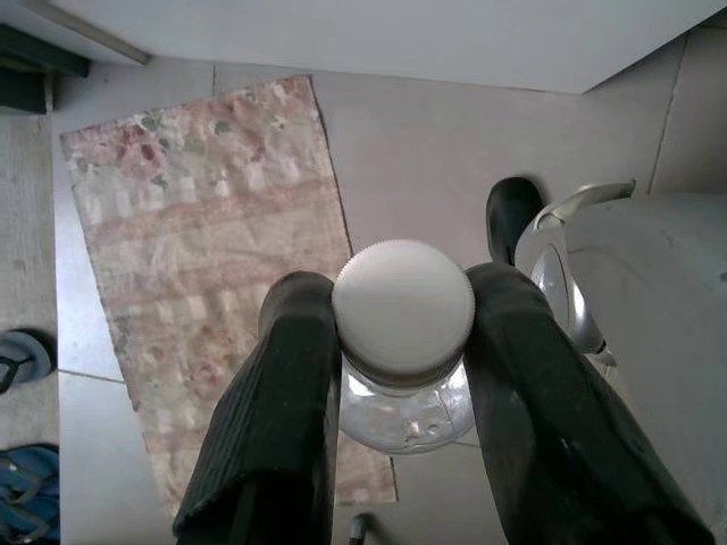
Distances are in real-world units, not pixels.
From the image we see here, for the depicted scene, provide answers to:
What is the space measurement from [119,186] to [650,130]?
745 millimetres

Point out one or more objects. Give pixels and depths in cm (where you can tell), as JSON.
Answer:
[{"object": "patterned rug", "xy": [206, 261], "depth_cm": 70.1}, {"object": "glass jar", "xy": [406, 387]}]

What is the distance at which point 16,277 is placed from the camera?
81.8 centimetres

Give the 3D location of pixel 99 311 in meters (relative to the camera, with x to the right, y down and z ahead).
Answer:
(-0.435, 0.068, 0.746)

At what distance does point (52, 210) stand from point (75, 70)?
0.739 ft

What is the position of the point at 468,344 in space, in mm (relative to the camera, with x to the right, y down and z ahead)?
(19, 14, 85)

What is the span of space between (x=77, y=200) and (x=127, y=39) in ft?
0.897

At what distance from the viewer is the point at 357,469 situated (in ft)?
2.367

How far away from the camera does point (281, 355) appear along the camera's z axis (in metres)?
0.066

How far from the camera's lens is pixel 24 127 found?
75.5 cm

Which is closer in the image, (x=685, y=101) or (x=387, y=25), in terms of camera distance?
(x=387, y=25)

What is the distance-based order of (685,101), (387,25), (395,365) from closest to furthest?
(395,365)
(387,25)
(685,101)

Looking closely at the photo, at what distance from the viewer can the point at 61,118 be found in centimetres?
69.1

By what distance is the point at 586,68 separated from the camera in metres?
0.469

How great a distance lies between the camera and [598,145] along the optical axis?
0.588 m

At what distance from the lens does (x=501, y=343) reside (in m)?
0.071

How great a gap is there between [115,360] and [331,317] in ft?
2.637

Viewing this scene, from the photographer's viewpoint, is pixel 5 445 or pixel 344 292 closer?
pixel 344 292
